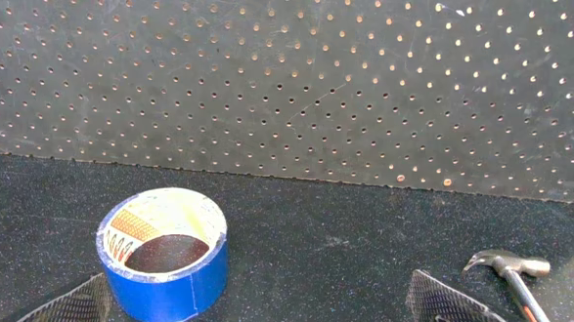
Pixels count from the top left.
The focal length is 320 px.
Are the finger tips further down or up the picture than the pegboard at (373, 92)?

down

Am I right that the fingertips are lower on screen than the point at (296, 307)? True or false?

false

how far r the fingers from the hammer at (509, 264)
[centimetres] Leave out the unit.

26.1

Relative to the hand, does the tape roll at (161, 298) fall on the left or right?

left

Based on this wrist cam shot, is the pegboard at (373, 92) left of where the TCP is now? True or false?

false

